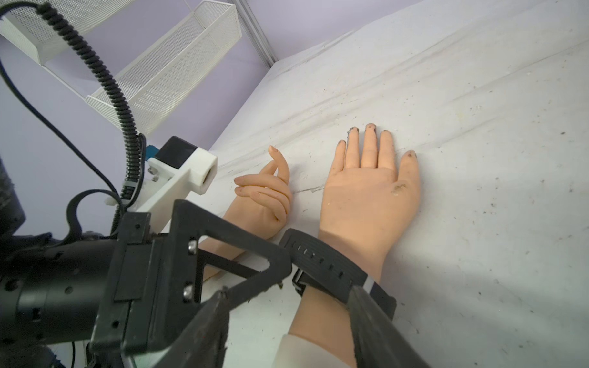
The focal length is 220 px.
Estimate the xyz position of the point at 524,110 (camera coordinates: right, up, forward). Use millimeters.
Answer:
(213, 64, 206)

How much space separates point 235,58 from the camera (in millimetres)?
652

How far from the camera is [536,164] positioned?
17.8cm

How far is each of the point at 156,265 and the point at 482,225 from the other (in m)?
0.223

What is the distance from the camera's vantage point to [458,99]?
0.252 meters

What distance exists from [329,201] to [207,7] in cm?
55.0

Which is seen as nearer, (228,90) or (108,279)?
(108,279)

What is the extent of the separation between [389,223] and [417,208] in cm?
3.7

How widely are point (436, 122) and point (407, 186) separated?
108 mm

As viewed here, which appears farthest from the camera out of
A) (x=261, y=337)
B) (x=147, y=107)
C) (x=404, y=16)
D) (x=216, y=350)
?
(x=404, y=16)

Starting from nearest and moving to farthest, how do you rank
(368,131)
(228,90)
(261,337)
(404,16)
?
(261,337) → (368,131) → (404,16) → (228,90)

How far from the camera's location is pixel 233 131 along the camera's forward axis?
55.0cm

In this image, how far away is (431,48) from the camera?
0.329m

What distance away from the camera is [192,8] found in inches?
21.09

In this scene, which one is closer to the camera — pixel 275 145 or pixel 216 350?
pixel 216 350

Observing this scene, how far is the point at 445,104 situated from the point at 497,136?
0.230 ft

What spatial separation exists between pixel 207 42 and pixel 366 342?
51.9 centimetres

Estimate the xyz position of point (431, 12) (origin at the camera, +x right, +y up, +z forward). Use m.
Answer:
(0.244, 0.286, 0.388)

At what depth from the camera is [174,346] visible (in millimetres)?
65

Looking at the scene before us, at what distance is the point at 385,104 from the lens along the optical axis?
1.012 feet

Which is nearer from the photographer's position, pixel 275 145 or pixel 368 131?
pixel 368 131

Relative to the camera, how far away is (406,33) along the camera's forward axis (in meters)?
0.389

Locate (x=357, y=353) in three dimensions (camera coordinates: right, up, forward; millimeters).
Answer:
(25, -63, 89)
